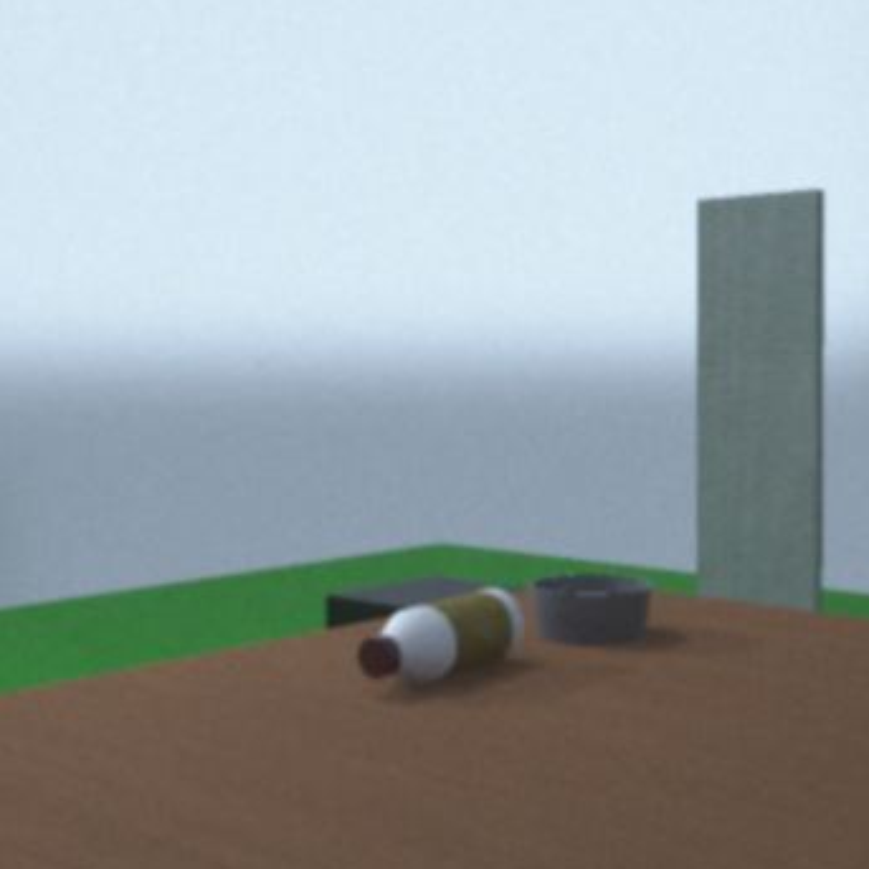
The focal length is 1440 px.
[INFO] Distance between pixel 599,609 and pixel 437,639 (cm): 18.9
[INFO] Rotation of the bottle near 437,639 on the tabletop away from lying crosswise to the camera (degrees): 54
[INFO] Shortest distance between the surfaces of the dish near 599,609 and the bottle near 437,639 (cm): 6.3
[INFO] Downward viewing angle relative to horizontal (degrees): 3
